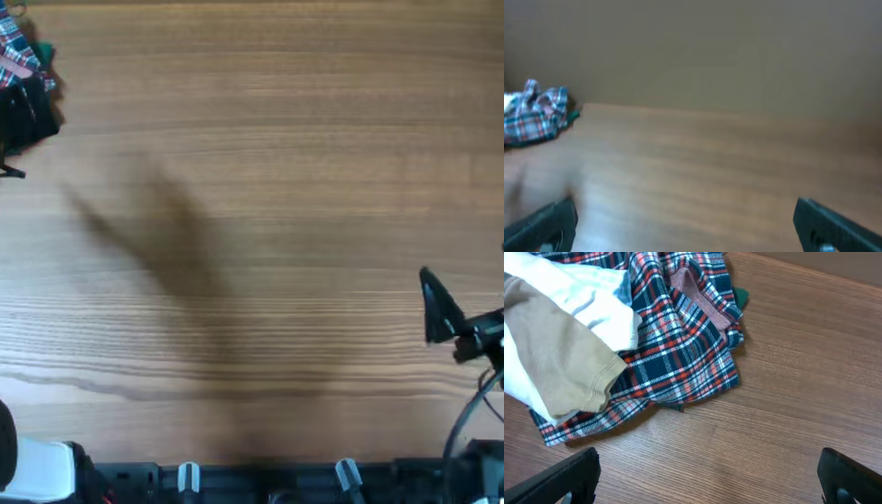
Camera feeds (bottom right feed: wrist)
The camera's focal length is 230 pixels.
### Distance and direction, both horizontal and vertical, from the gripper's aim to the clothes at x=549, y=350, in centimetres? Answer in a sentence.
That's 14.7 centimetres to the left and 0.5 centimetres up.

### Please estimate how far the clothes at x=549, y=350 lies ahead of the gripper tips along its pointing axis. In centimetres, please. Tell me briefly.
Roughly 12.5 centimetres ahead of the tips.

